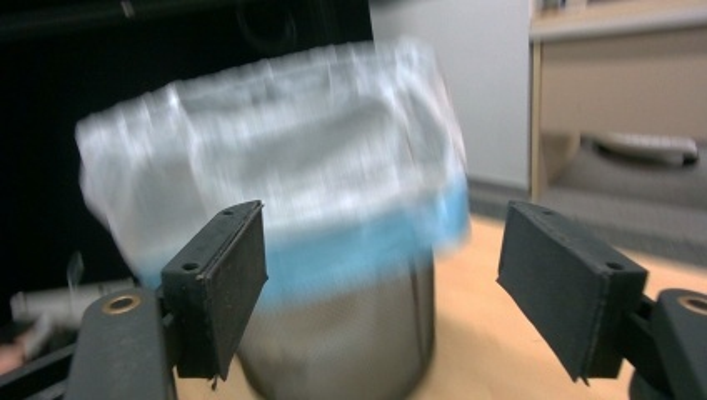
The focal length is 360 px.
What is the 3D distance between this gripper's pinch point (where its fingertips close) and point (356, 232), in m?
0.040

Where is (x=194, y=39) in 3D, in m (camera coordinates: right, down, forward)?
(-0.555, -0.563, 1.262)

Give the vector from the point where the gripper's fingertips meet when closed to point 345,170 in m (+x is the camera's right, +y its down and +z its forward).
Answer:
(-0.012, -0.019, 0.047)

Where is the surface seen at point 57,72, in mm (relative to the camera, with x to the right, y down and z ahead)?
(-837, -361, 1020)

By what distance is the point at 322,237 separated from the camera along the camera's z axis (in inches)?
5.84

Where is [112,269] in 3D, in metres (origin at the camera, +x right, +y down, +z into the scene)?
(-0.835, 0.242, 1.251)

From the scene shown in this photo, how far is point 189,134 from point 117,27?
1248mm

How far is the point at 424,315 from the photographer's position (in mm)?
293

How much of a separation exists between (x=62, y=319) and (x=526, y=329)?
418 mm

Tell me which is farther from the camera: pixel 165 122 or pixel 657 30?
pixel 657 30

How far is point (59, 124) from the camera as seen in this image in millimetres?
1050

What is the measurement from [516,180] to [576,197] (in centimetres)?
25.5

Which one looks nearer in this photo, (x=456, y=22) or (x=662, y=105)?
(x=662, y=105)

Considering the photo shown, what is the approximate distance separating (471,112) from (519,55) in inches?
11.98

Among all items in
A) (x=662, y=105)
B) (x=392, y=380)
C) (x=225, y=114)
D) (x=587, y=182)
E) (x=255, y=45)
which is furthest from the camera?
(x=587, y=182)

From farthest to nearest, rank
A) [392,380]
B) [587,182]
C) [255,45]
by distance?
[587,182] → [255,45] → [392,380]

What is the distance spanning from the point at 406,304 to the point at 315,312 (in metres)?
0.068

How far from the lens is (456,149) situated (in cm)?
17.9

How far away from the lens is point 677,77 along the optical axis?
1.093m

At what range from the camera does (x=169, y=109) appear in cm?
30.6

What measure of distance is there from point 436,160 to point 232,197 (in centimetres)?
9.3

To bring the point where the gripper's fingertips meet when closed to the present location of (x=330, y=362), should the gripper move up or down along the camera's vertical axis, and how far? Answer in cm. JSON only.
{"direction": "down", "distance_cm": 11.0}

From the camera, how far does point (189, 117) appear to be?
1.057 ft

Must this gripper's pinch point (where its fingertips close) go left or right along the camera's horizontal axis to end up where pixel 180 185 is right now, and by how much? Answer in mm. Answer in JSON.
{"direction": "left", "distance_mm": 85}

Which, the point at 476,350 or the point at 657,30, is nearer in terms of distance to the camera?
the point at 476,350

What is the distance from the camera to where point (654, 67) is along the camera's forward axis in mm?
1117

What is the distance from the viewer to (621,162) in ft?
5.642
